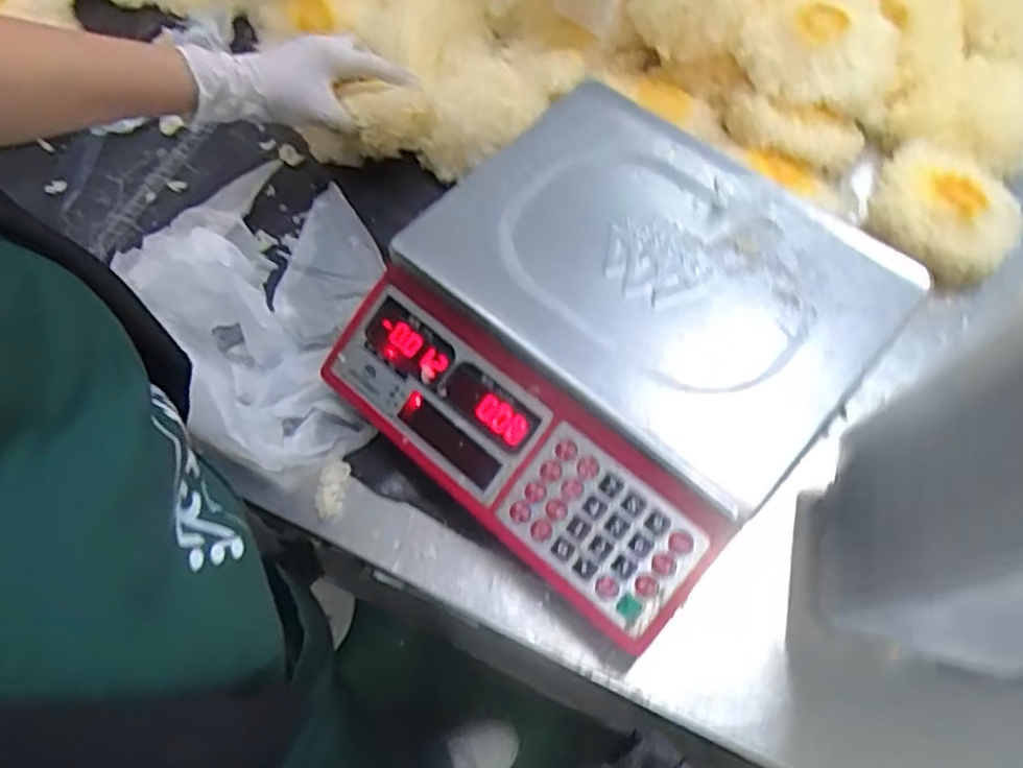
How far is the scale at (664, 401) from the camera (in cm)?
51.0
